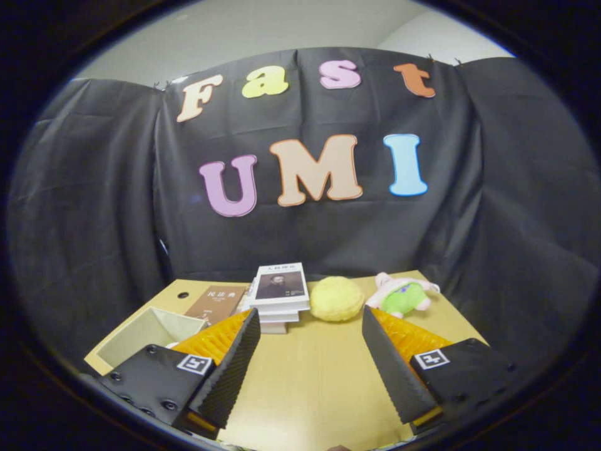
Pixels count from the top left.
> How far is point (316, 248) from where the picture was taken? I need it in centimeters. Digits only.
94.7
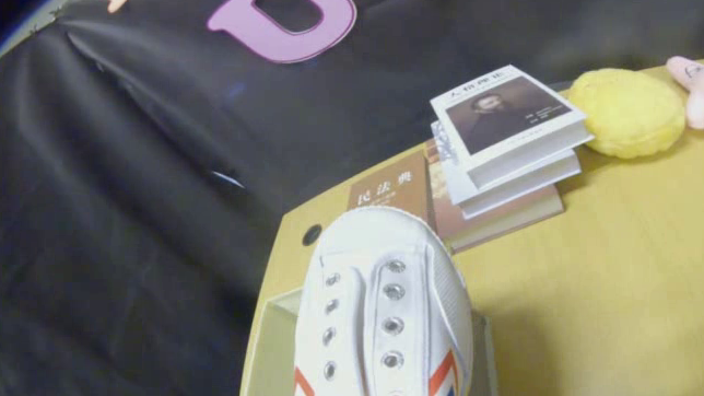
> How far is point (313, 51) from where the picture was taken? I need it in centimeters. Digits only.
81.2
